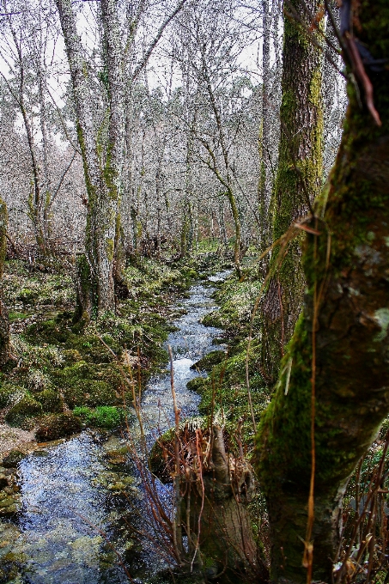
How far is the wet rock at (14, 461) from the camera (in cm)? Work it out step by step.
Edges: (18, 450), (6, 468)
Actual span ≈ 26.8 cm
Apparent span = √((18 − 6)² + (468 − 450)²) = 22 px
Focal length ≈ 430 px
Distance from the camera = focal length × actual span / apparent span = 430 × 26.8 / 22 = 523.8 cm
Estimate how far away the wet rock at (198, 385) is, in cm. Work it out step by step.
Edges: (187, 383), (206, 383)
Actual span ≈ 33.1 cm
Apparent span = 206 − 187 = 19 px
Distance from the camera = focal length × actual span / apparent span = 430 × 33.1 / 19 = 749.1 cm
